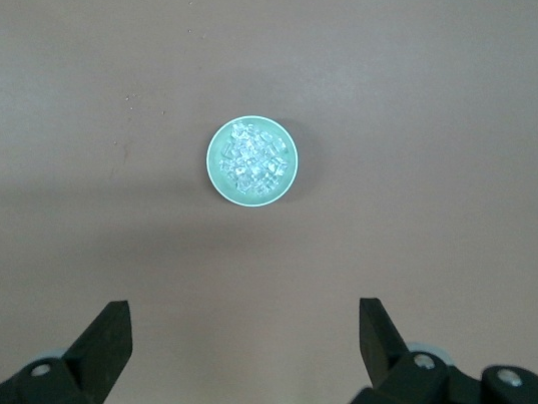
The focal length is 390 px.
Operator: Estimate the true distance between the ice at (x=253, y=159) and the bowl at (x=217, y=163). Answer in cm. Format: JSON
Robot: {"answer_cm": 5.6}
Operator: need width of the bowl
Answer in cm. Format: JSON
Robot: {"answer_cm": 13.8}
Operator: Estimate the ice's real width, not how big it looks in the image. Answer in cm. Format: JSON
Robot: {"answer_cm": 10.2}
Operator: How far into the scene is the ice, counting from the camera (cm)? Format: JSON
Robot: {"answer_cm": 60.2}
